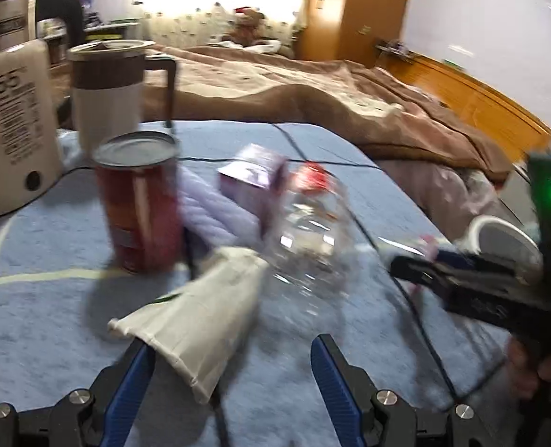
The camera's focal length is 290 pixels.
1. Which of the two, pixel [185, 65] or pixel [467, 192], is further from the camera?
pixel [185, 65]
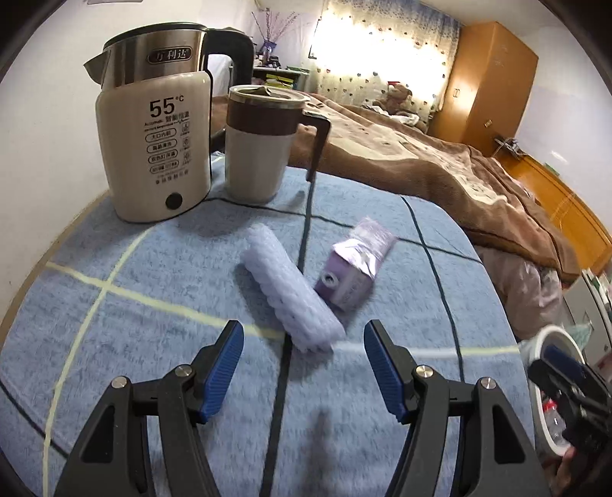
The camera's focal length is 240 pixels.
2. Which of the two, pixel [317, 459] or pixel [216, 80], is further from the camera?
pixel [216, 80]
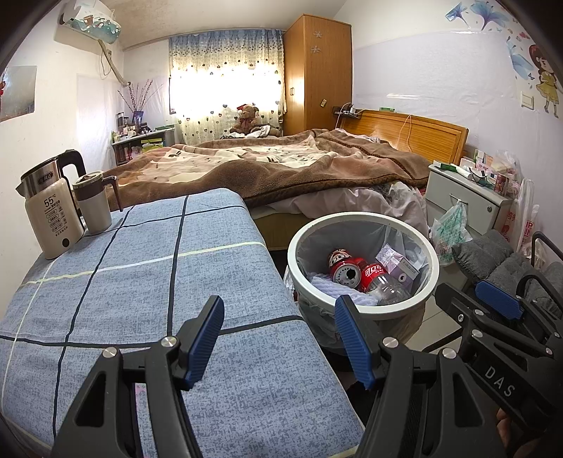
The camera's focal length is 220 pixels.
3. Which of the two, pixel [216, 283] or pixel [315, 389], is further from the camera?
pixel [216, 283]
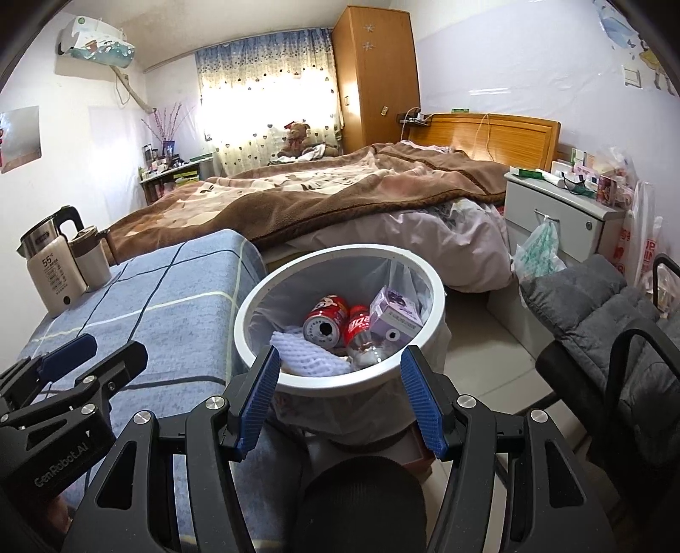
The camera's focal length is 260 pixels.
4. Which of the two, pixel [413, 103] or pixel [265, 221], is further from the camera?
pixel [413, 103]
